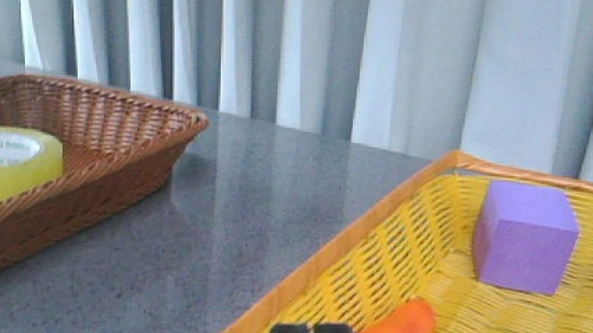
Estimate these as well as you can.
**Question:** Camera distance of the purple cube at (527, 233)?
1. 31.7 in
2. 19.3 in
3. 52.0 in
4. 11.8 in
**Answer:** 2

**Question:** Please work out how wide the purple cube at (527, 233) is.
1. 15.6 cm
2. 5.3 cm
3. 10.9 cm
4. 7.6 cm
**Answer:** 4

